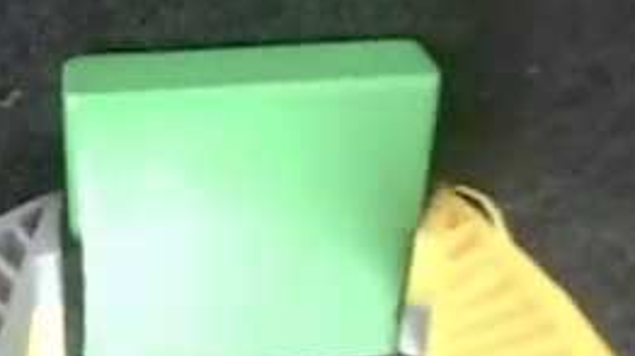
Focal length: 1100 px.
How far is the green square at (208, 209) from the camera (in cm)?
10.6
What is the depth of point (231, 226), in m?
0.106
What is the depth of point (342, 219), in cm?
10.6
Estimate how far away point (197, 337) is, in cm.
11.2
